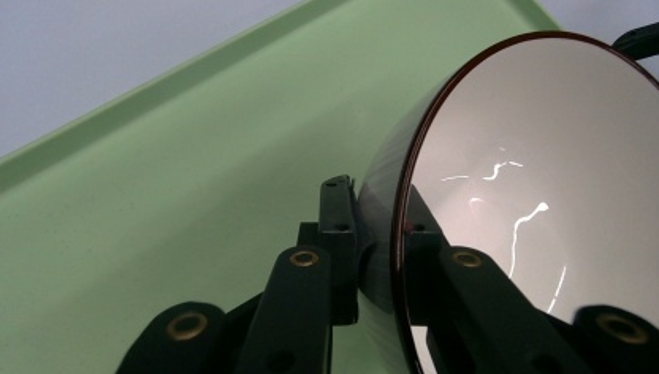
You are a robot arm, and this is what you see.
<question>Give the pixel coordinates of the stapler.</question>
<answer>not visible</answer>
<question>The surface at column 303, row 306: more than 11 cm from the lens or not?</question>
<answer>nope</answer>
<question>does the bowl at column 518, row 195 sit closer to the lens than the surface at column 350, row 301 does</question>
<answer>nope</answer>
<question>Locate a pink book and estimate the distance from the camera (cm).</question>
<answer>no pink book visible</answer>
